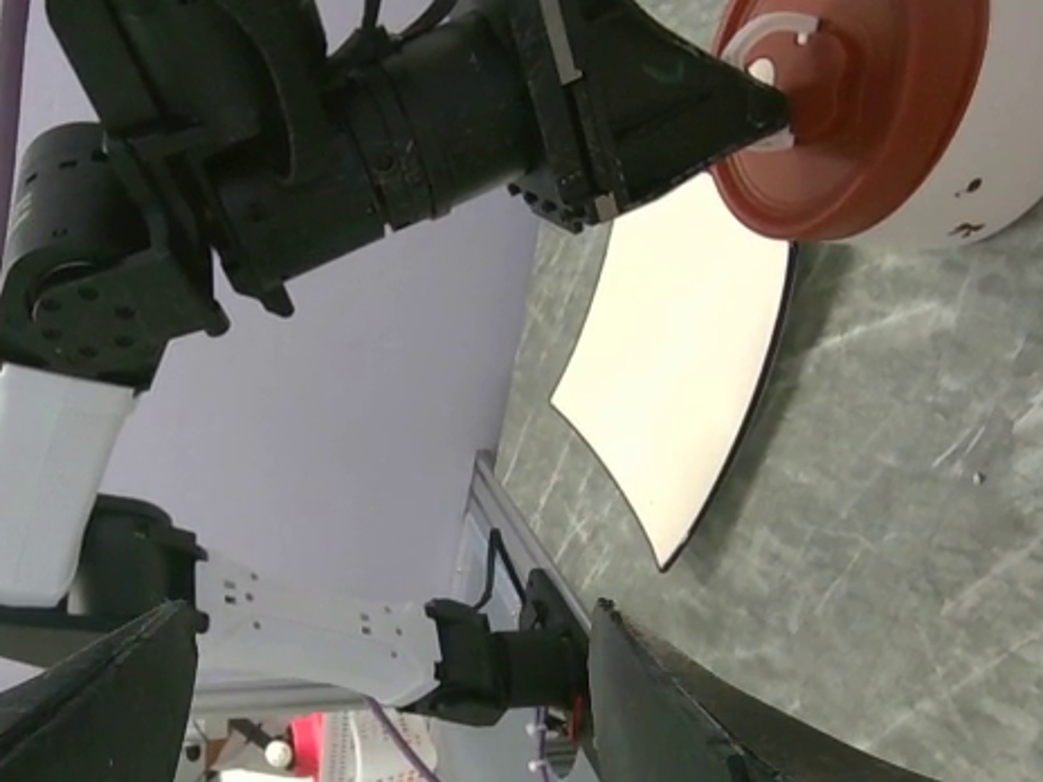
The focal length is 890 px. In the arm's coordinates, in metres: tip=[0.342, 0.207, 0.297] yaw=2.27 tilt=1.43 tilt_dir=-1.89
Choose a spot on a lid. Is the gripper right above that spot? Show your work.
Lid: pixel (880, 84)
Where the gripper would land: right of the picture
Gap right in the picture: about -0.079 m
Gap up in the picture: about 0.180 m
Picture right, in the arm's axes = (cos(yaw), sin(yaw)) = (cos(2.27), sin(2.27)) = (-0.644, 0.765)
Picture up, in the arm's axes = (-sin(yaw), cos(yaw)) = (-0.765, -0.644)
Move = gap right * picture right + gap up * picture up = -0.079 * (-0.644, 0.765) + 0.180 * (-0.765, -0.644) = (-0.087, -0.176) m
Goal = tip + move = (0.342, 0.207) + (-0.087, -0.176) = (0.255, 0.031) m
Distance to move = sqrt((-0.087)^2 + (-0.176)^2) = 0.196 m
Lined up (within 0.02 m)? 0.196 >= 0.02, so no
